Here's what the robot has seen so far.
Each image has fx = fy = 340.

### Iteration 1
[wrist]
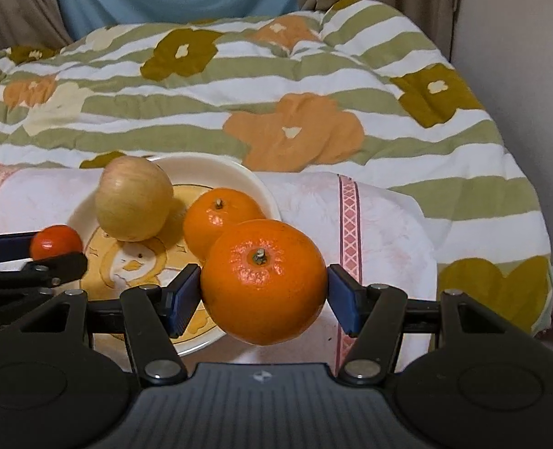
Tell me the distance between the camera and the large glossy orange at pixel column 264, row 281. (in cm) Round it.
~12 centimetres


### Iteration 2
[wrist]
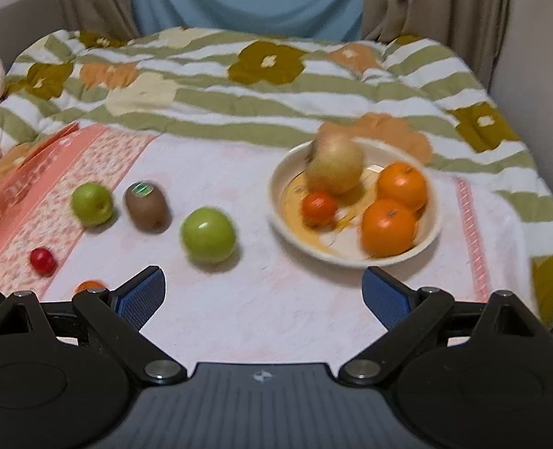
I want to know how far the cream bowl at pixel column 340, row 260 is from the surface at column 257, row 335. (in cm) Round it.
~10 centimetres

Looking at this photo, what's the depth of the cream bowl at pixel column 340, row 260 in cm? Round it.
~31 centimetres


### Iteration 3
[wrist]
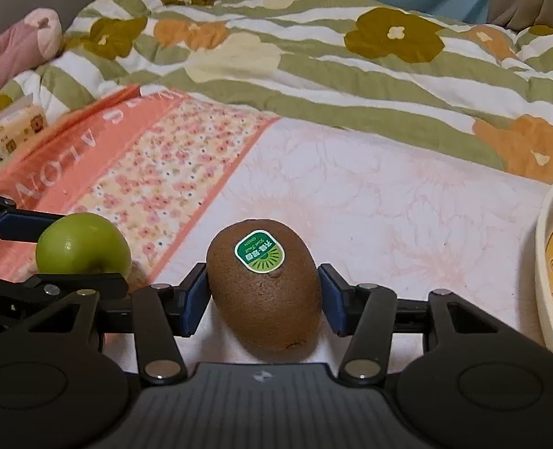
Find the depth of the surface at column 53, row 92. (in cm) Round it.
~69 centimetres

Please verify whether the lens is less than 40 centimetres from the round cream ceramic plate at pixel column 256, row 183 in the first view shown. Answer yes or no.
Yes

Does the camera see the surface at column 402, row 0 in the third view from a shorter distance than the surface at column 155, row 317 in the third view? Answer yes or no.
No

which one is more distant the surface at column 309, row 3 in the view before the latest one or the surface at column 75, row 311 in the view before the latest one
The surface at column 309, row 3 in the view before the latest one

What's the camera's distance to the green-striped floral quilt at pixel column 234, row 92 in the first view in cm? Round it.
~74 centimetres

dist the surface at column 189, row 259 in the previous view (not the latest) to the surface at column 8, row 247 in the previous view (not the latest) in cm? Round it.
~26 centimetres

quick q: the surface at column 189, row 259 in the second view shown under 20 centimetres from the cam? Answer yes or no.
No

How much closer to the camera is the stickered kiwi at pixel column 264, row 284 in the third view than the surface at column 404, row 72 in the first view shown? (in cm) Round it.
66 centimetres

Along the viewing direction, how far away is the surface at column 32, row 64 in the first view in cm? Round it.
~102 centimetres

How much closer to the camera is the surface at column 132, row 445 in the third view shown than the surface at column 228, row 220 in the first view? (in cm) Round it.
20 centimetres

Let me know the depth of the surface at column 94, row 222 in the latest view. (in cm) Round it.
~16 centimetres

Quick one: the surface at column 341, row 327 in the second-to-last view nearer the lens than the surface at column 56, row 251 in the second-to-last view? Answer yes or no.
Yes

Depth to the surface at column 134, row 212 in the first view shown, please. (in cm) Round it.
~24 centimetres

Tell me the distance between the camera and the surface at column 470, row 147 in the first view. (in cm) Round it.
~53 centimetres

